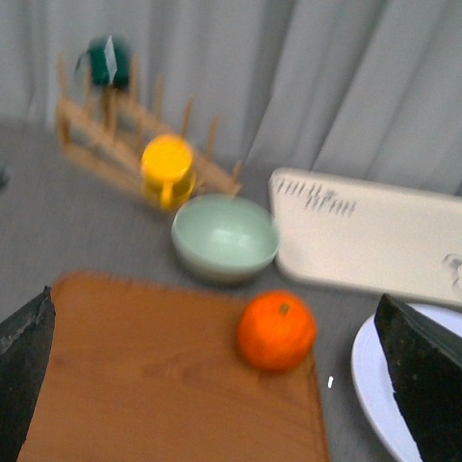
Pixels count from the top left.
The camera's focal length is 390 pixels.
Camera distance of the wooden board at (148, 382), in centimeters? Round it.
The wooden board at (148, 382) sits about 37 cm away.

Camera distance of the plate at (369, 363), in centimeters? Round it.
The plate at (369, 363) sits about 39 cm away.

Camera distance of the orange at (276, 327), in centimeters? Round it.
The orange at (276, 327) sits about 36 cm away.

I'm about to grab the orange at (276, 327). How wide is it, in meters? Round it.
It's about 0.07 m across.

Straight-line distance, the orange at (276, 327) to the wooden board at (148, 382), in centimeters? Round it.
About 13 cm, straight-line.

